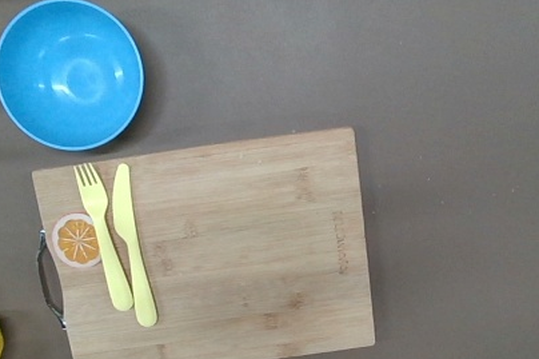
The orange at (74,235) is the destination. Which way should the cutting board at (252,223) be pushed: left or right? -> Left.
Estimate the width of the orange at (74,235): is it below 6.7 cm? (yes/no) -> Yes.
